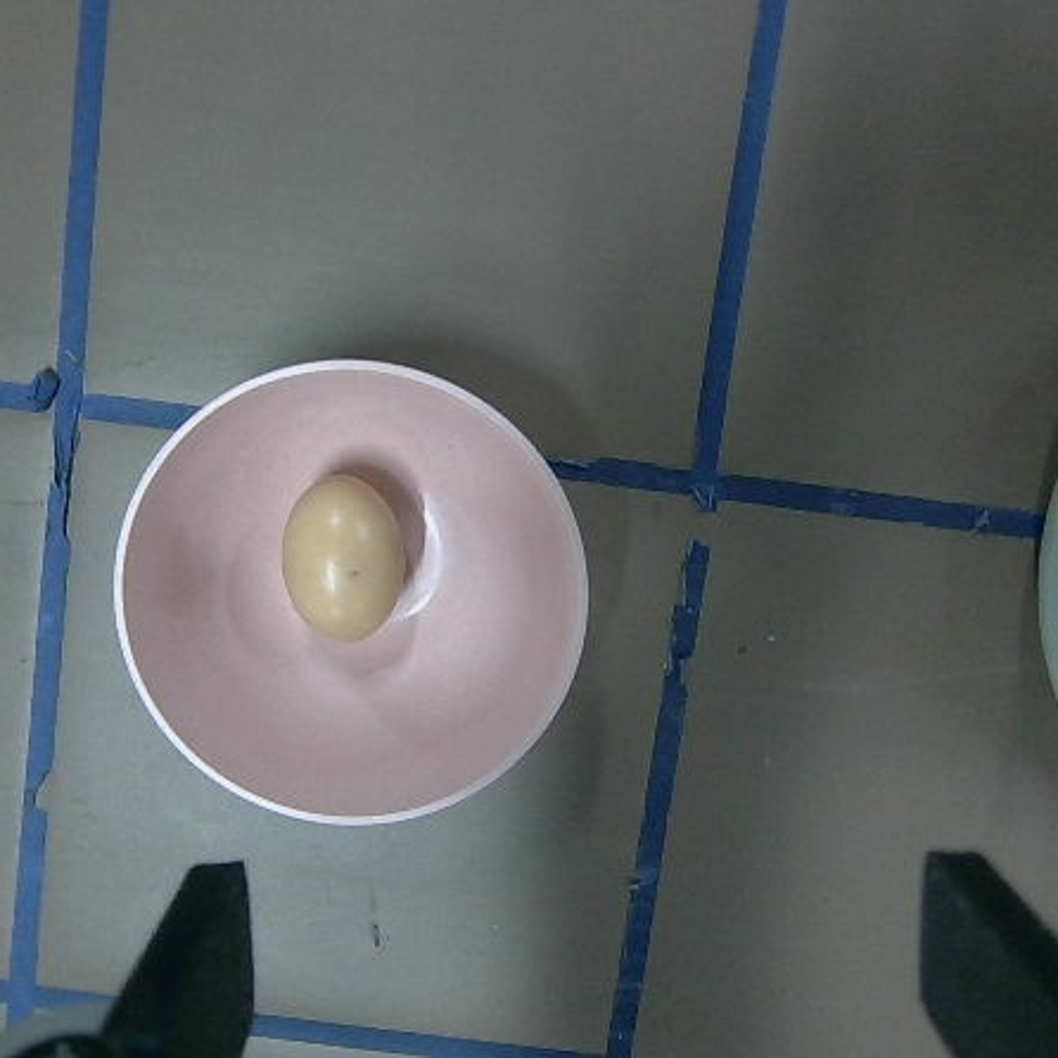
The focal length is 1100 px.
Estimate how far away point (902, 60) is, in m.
0.367
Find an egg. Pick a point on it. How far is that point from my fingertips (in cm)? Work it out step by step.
Where the fingertips would meet: pixel (577, 886), depth: about 16.0 cm
Egg: pixel (340, 542), depth: about 36.1 cm
Ahead = object depth - fingertip depth = 36.1 - 16.0 = 20.1 cm
Right of the fingertips: about -6.3 cm
Down from the fingertips: about -4.0 cm
Straight-line distance = sqrt(ahead^2 + right^2 + down^2) = sqrt(20.1^2 + (-6.3)^2 + (-4.0)^2) = 21.4 cm
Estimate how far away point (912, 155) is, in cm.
37.1
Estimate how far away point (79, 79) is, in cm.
37.1
